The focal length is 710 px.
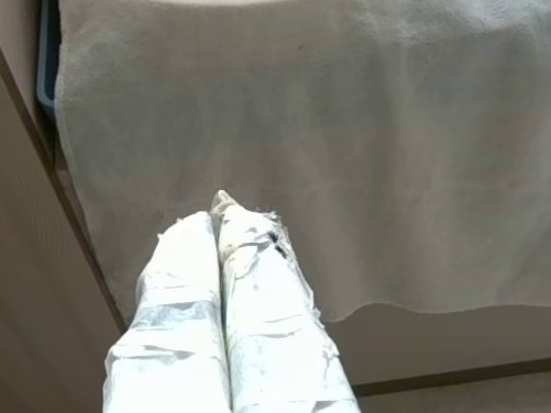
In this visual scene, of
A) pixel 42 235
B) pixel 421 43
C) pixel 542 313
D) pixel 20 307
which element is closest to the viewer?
pixel 421 43

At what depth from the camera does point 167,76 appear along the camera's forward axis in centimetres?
36.8

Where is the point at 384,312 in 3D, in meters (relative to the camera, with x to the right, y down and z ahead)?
(0.084, 0.085, 0.578)

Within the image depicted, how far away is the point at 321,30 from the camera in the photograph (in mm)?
366

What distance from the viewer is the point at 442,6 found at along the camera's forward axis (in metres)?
0.378

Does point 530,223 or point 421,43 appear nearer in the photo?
point 421,43

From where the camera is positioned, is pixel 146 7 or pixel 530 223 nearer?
pixel 146 7

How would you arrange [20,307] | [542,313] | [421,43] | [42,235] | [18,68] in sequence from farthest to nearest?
[542,313] > [20,307] > [42,235] > [421,43] > [18,68]

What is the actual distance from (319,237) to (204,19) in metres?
0.171

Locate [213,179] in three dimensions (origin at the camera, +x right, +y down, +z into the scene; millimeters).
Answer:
(-38, -16, 418)

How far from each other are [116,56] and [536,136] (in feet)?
0.791

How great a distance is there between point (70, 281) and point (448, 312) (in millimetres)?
308

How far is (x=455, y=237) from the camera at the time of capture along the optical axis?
491 millimetres

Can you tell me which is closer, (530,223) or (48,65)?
(48,65)

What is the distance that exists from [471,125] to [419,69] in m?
0.054

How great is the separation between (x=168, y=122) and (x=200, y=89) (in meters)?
0.026

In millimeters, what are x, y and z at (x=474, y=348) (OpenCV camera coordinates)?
(174, 129, 657)

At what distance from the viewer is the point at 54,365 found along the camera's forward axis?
21.36 inches

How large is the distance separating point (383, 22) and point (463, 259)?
0.672 feet

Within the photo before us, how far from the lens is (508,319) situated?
62.0 cm

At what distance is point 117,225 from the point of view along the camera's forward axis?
1.421 feet

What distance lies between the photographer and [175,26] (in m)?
0.359

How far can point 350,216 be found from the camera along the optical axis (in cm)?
46.0
